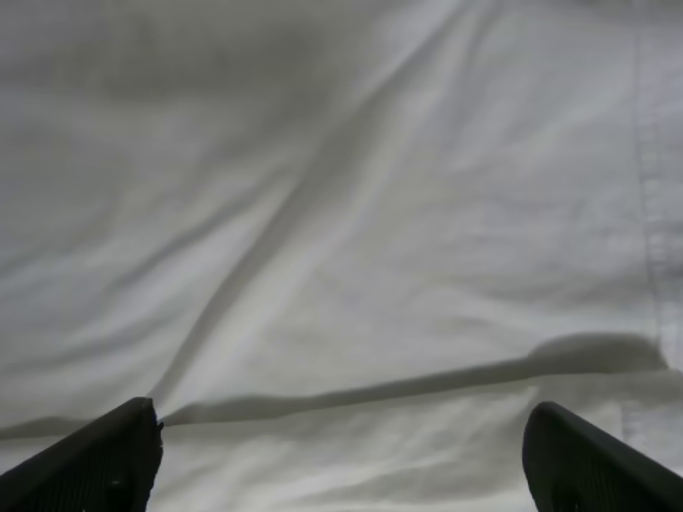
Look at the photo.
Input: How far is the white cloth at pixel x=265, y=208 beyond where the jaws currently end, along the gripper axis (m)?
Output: 0.106 m.
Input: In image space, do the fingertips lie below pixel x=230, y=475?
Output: Nope.
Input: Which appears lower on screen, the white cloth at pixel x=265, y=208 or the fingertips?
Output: The fingertips.
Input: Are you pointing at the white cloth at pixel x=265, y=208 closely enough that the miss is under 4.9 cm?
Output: Yep.
